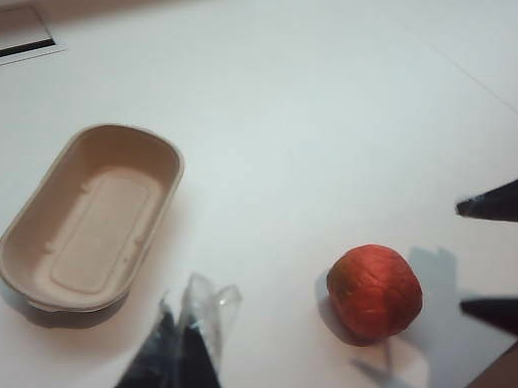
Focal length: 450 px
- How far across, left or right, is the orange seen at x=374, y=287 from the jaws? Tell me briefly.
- 128 mm to the right, roughly.
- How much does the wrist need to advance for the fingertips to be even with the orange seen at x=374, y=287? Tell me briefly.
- About 199 mm along the axis.
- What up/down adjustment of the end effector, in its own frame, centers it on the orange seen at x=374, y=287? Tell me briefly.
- You'd move 191 mm down.
